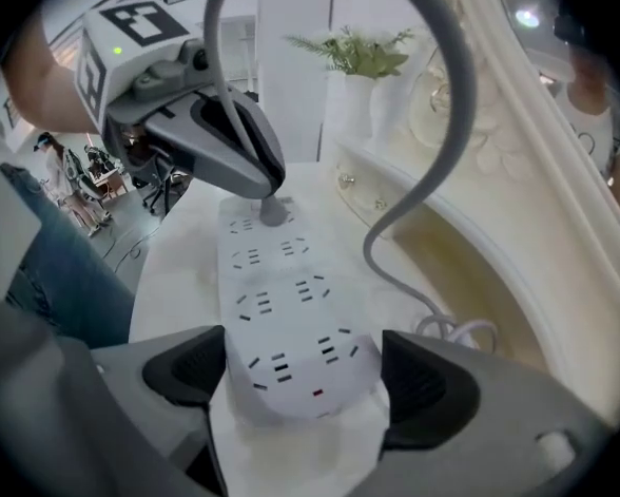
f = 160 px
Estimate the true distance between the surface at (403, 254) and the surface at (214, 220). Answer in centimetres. About 26.3 centimetres
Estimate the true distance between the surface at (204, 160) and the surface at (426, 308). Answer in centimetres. About 22.9 centimetres
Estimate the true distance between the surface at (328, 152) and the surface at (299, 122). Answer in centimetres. About 17.8 centimetres
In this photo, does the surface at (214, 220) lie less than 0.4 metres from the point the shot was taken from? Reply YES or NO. YES
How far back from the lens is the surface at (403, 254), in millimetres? About 185 millimetres
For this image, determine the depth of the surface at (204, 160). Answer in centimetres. About 8.4 centimetres
